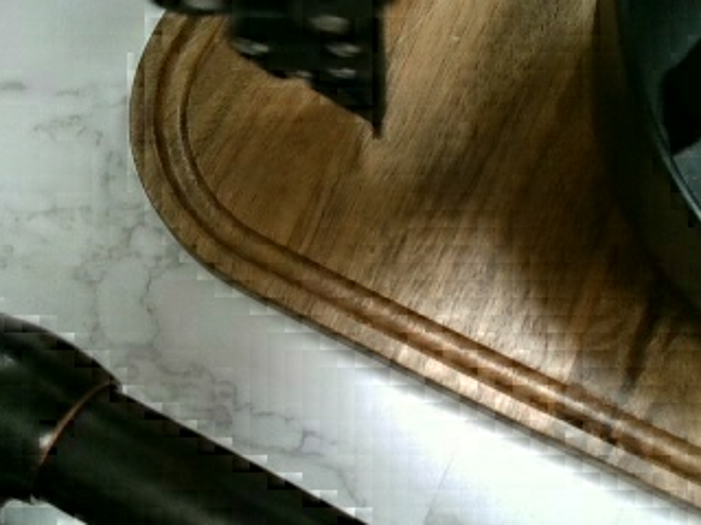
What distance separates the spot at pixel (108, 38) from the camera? About 22.2 centimeters.
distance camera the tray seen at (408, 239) About 19.5 centimeters.
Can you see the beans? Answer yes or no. No.
